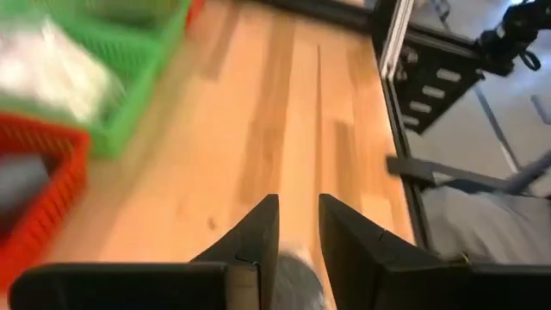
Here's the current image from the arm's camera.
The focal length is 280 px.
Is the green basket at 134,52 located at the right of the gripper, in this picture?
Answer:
nope
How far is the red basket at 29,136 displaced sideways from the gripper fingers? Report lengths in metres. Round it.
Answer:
0.19 metres to the left
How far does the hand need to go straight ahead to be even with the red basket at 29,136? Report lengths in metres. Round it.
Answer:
0.09 metres
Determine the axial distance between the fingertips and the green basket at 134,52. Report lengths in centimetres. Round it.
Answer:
19 centimetres
